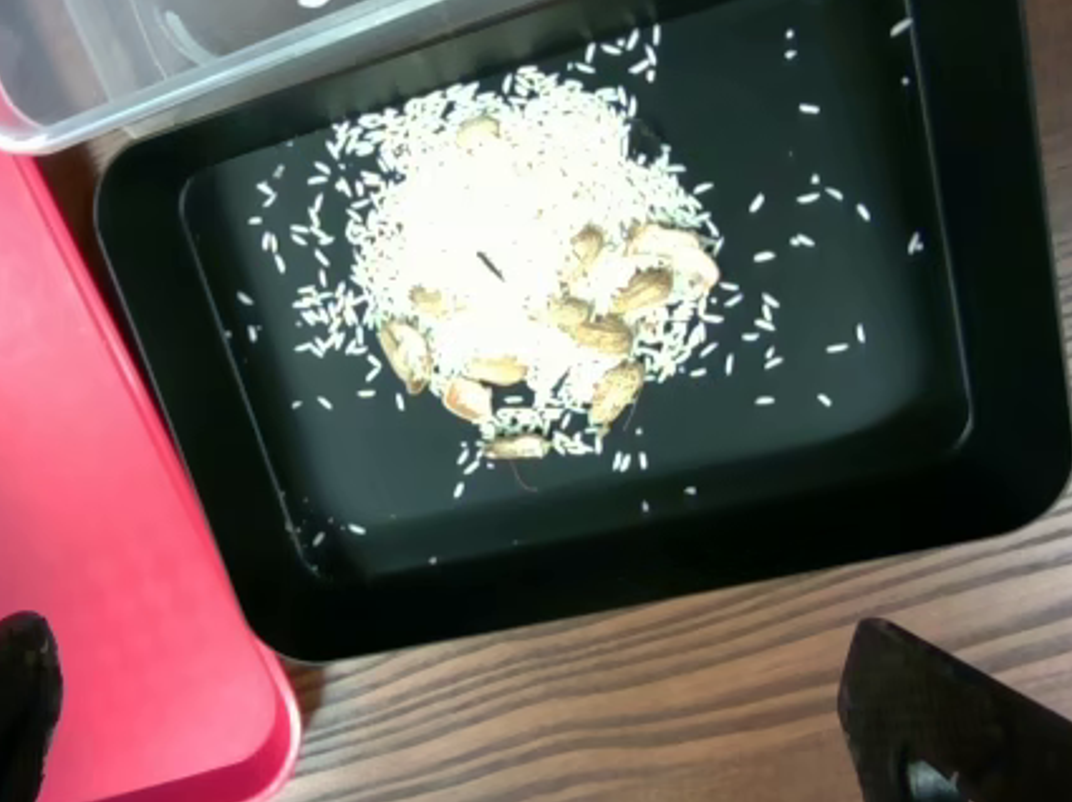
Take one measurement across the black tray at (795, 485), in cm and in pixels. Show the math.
Actual size ≈ 27.1 cm
Opposite edges: (150, 375), (1043, 196)
Apparent size = √((1043 − 150)² + (375 − 196)²) = 911 px
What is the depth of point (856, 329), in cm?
27.0
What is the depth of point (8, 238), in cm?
30.1
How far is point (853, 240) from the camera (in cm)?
26.3
